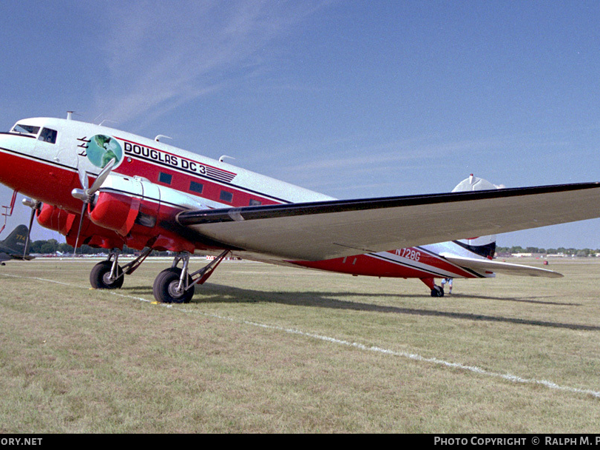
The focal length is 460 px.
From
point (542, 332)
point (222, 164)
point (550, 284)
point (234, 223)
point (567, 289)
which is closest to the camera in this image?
point (542, 332)

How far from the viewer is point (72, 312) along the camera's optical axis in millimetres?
8751

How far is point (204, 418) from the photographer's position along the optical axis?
11.6 feet

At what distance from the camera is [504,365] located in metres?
5.62

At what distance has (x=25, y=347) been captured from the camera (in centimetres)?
567

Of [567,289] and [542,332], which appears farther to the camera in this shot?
[567,289]

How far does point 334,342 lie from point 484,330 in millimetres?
3344

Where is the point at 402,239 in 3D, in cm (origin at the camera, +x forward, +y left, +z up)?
(1036, -229, -32)

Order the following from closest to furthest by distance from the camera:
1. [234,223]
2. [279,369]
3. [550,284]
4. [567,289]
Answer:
[279,369]
[234,223]
[567,289]
[550,284]

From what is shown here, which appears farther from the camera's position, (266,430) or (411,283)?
(411,283)

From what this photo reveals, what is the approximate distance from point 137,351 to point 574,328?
8.13m

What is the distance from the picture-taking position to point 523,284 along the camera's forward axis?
87.0ft

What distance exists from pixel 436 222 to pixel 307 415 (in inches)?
241

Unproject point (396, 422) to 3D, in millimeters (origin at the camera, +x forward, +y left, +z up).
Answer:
(3530, -733, -1508)

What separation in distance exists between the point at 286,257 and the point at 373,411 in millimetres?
8744

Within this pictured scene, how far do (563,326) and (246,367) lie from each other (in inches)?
288

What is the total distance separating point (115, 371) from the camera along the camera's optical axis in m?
4.76

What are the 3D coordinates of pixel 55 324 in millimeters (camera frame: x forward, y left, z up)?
(7359, 3850, -1567)

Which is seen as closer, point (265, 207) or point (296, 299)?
point (265, 207)

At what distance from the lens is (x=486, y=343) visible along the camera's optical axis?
7069 mm

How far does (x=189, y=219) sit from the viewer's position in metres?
10.7

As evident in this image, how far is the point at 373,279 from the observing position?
2921cm

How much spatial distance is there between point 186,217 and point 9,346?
538 cm
